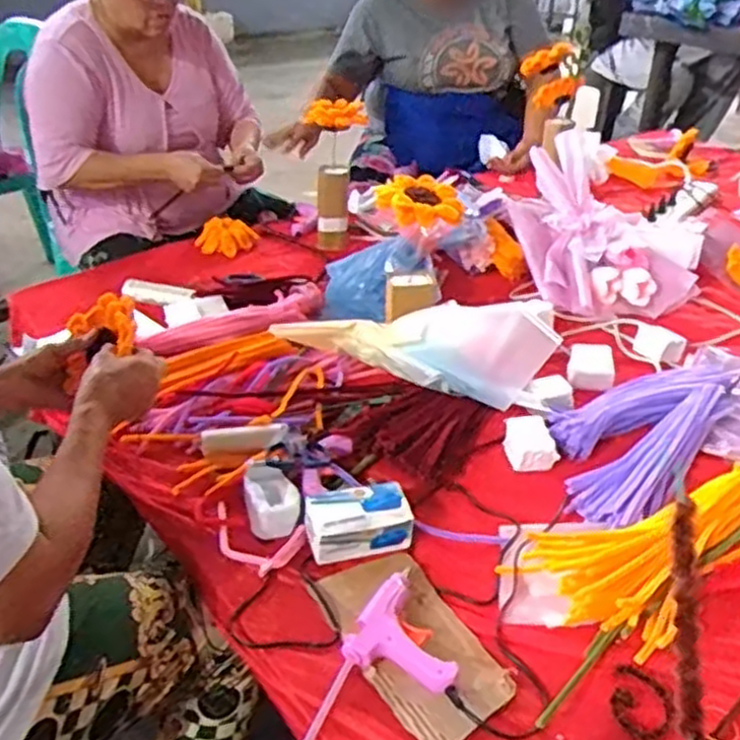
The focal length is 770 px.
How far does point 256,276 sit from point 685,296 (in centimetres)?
73.5

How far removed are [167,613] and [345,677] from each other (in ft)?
0.739

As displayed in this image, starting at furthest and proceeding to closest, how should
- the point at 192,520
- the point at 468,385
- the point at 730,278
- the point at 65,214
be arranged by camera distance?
the point at 65,214
the point at 730,278
the point at 468,385
the point at 192,520

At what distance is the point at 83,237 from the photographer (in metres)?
1.622

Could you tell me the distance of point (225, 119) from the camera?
172.0 cm

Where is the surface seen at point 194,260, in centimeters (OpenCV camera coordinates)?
(-33.4, -20.8, 145.5)

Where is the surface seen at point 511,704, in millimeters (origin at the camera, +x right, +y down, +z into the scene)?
(125, 298, 686)

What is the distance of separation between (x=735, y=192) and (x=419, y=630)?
1567mm

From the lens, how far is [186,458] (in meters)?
0.955

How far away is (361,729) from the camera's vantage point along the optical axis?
669 mm

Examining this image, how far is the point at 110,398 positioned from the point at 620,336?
792mm

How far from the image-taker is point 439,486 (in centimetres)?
92.3

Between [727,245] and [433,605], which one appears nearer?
[433,605]

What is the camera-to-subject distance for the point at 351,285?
1.271 metres

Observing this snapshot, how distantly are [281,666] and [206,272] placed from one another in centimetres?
84.1

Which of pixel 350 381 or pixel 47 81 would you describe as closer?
pixel 350 381

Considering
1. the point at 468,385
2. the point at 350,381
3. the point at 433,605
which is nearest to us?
the point at 433,605

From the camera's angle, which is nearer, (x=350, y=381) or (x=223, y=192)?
(x=350, y=381)

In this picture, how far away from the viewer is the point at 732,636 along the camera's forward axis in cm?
77.2

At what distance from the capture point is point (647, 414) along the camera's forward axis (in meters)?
1.004

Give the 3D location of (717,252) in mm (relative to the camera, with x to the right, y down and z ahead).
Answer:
(642, -218, 1424)

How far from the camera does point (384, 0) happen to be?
1890 mm

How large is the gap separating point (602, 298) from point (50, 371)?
0.857 meters
